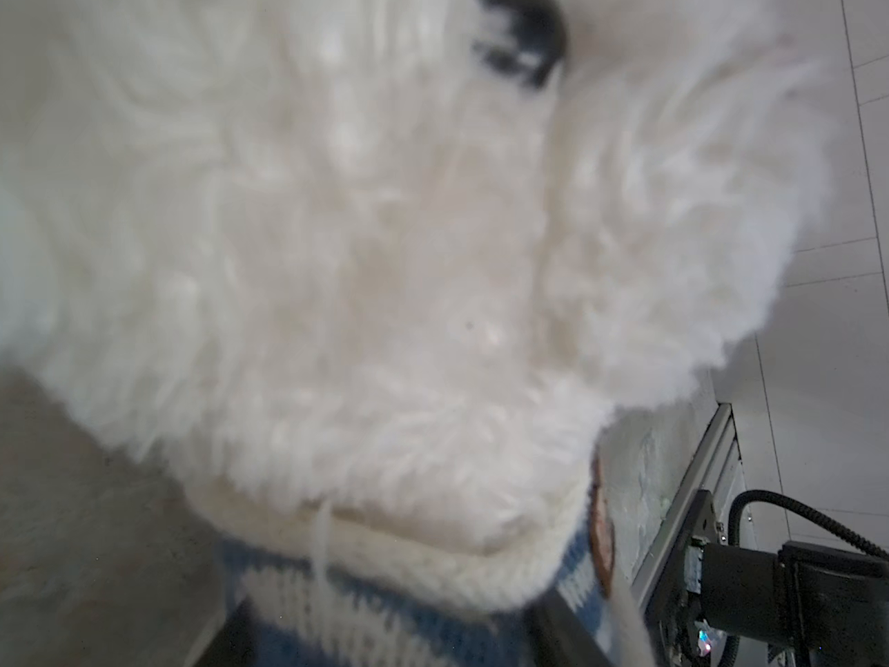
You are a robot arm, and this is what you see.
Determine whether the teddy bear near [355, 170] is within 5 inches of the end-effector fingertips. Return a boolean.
True

